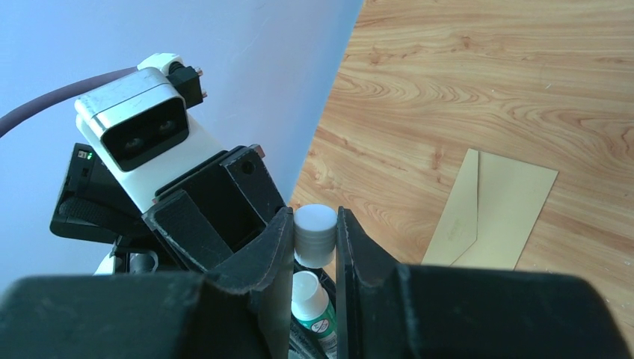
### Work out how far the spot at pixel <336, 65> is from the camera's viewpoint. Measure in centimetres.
Estimated at 76.2 cm.

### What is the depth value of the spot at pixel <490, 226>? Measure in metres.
Depth: 0.400 m.

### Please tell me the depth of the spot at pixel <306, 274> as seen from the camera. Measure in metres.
The depth is 0.156 m.

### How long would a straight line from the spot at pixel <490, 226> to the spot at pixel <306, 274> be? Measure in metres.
Best guess: 0.332 m.

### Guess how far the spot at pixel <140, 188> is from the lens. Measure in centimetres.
Approximately 17.7 cm.

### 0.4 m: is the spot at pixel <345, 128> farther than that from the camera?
Yes.

